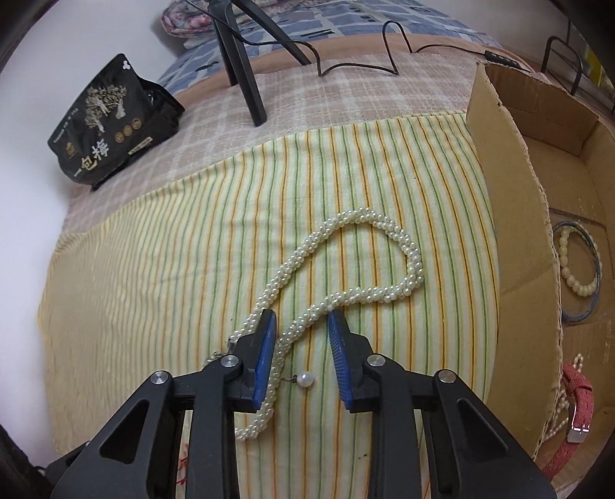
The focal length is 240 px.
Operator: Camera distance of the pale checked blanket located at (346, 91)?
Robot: 19.2 centimetres.
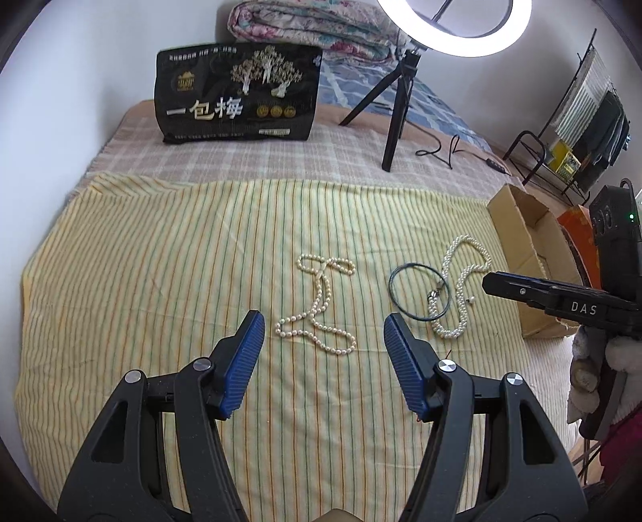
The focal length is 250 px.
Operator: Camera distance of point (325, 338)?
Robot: 19.9 centimetres.
